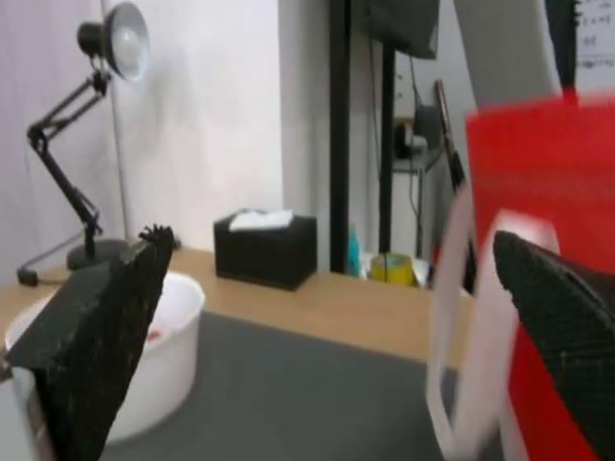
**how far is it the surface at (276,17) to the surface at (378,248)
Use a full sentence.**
The real-world distance between the surface at (276,17) and the surface at (378,248) is approximately 0.930 meters.

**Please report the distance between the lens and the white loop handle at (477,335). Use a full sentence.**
The white loop handle at (477,335) is at a depth of 0.230 meters.

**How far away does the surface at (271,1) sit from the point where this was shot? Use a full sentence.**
Seen from the camera, the surface at (271,1) lies at a depth of 0.859 meters.

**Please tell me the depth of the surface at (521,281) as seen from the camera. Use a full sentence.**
The image puts the surface at (521,281) at a depth of 0.115 meters.

